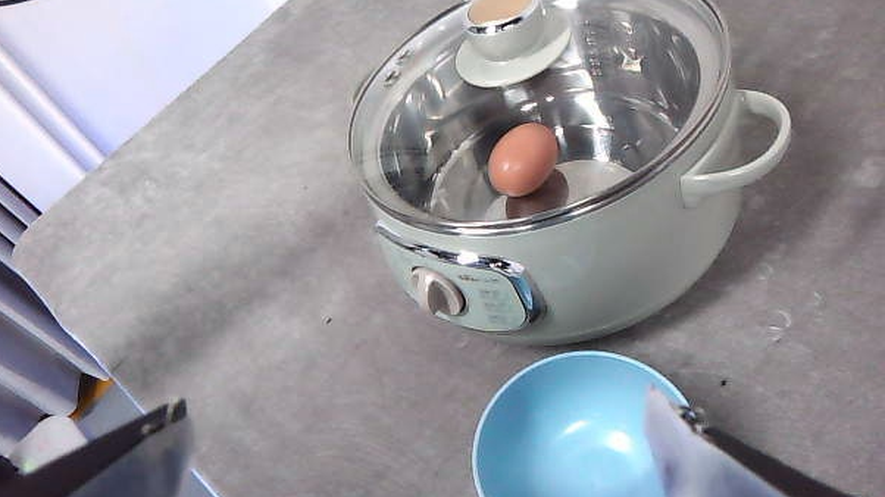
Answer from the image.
Q: If the brown egg at pixel (524, 159) were pushed farther away from the gripper in the camera view, which side of the gripper would it end up on, right or left?
A: right
Q: If you read the image row by row starting at the bottom edge, which of the steamer or the brown egg at pixel (524, 159) comes up first?
A: the steamer
Q: Should a rope on the steamer be pulled leftwards to centre it in the frame?
A: yes
Q: Which way, right or left, would I slide the gripper in a photo edit to move it away from the brown egg at pixel (524, 159)?
A: left
